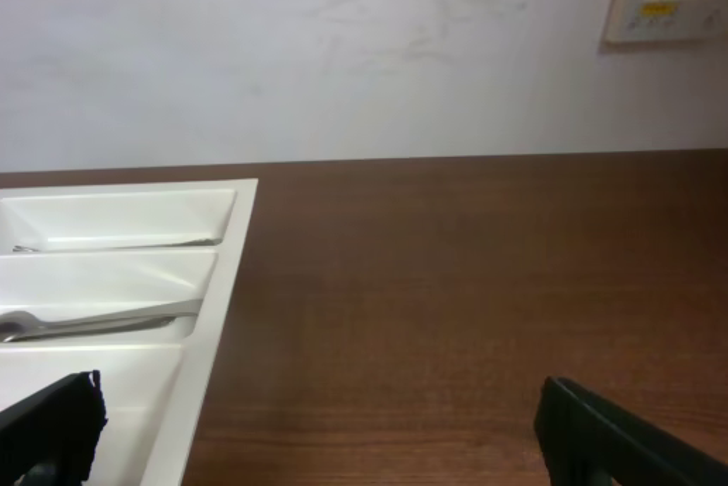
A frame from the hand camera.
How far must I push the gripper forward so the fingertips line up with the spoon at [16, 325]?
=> 22.3 centimetres
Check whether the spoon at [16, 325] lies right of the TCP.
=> no
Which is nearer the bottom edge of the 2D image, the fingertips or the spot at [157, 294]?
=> the fingertips
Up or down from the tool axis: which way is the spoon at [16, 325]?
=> down
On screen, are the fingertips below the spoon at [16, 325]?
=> yes
